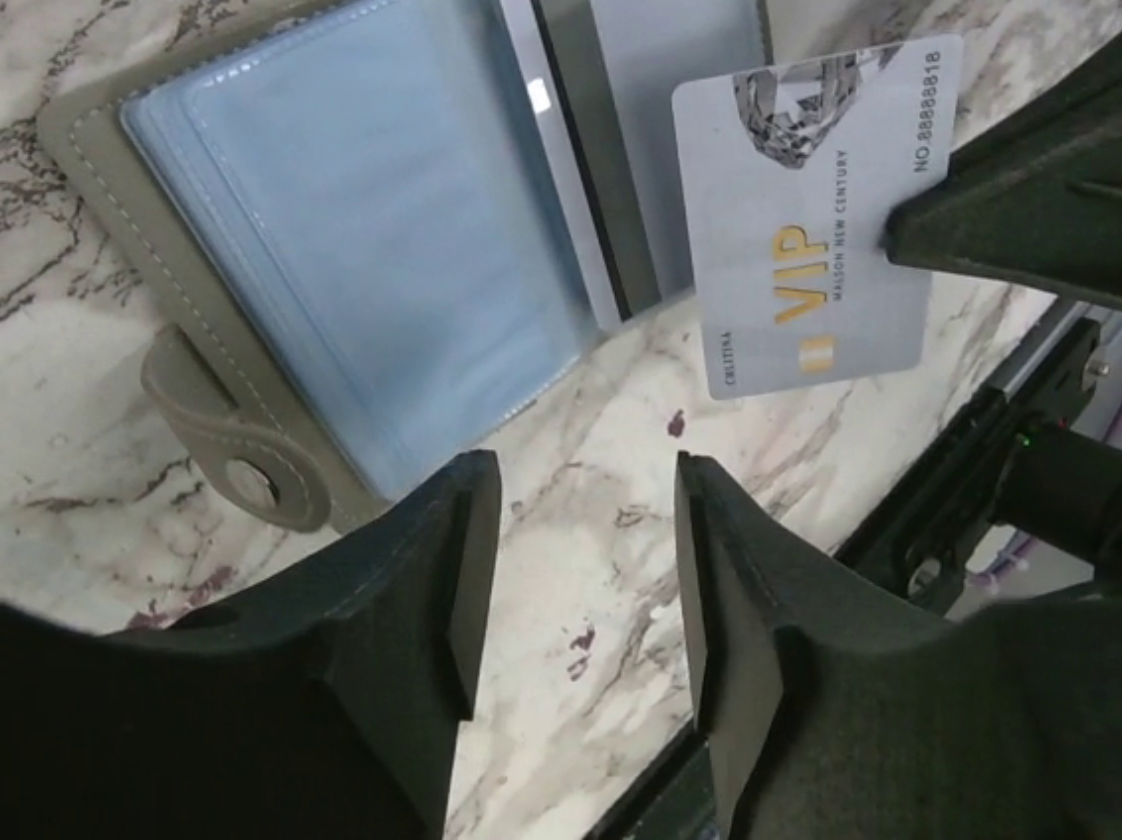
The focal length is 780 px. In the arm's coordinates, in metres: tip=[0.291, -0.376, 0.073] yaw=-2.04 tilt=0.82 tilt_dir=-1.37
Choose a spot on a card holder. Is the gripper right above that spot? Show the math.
Card holder: at (326, 181)
Where the gripper would land: (473, 400)
Offset right in the image ~ -0.027 m
Offset up in the image ~ 0.053 m
Image right, in the arm's axes = (cos(yaw), sin(yaw)) = (cos(-2.04), sin(-2.04)) = (-0.452, -0.892)
Image up, in the arm's axes = (-sin(yaw), cos(yaw)) = (0.892, -0.452)
Move = offset right * image right + offset up * image up = -0.027 * (-0.452, -0.892) + 0.053 * (0.892, -0.452) = (0.059, 0.000) m
New position = tip + move = (0.291, -0.376) + (0.059, 0.000) = (0.350, -0.376) m
Distance to move = sqrt(0.059**2 + 0.000**2) = 0.059 m
Lined up (within 0.02 m)? 0.059 >= 0.02, so no
